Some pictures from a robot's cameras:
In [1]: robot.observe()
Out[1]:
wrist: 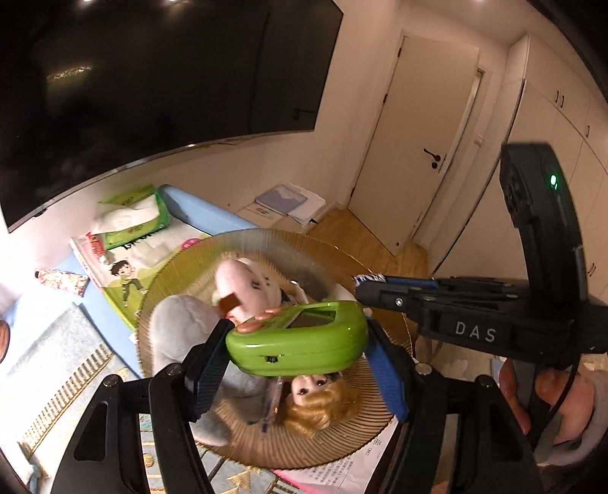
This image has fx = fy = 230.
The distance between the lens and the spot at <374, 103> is 156.0 cm.
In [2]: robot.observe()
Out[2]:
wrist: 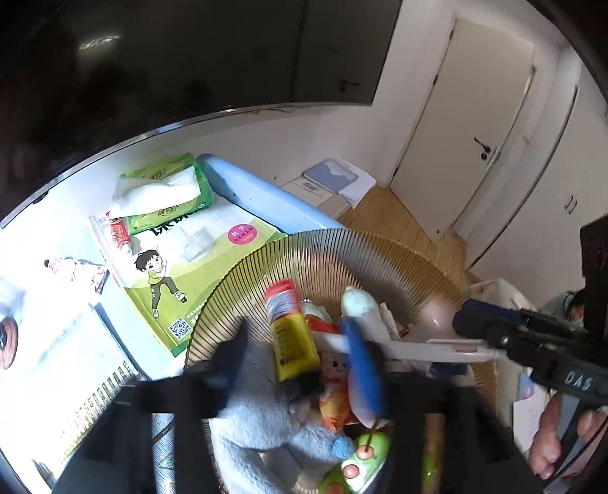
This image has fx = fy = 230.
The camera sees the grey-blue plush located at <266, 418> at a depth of 10.2 cm.
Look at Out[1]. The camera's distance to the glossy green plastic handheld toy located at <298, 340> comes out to 8.7 cm.
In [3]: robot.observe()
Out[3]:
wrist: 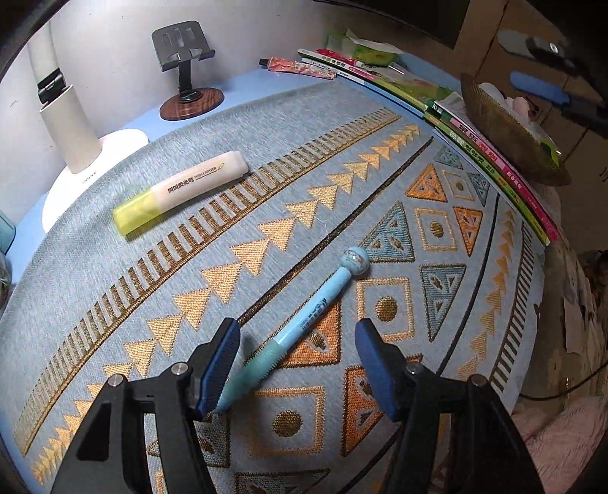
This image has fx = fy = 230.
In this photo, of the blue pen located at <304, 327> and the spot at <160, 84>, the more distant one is the spot at <160, 84>.
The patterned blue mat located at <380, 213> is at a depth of 18.8 cm.
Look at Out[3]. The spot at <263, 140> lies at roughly 21.2 cm from the camera.
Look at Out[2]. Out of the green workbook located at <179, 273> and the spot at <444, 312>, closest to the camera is the spot at <444, 312>.
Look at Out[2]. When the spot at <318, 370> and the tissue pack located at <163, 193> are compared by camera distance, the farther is the tissue pack located at <163, 193>.
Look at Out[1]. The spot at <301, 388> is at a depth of 17.6 cm.
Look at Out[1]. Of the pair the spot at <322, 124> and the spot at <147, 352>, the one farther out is the spot at <322, 124>.
